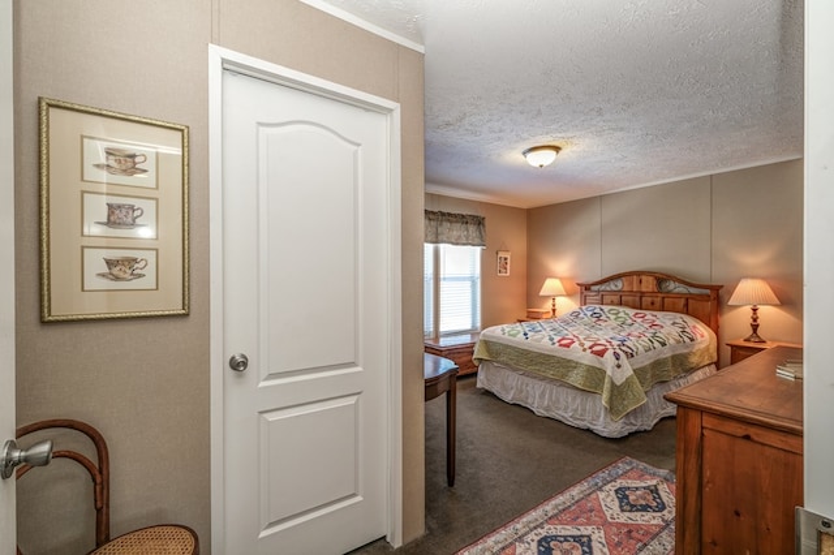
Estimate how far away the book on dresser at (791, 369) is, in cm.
154.8
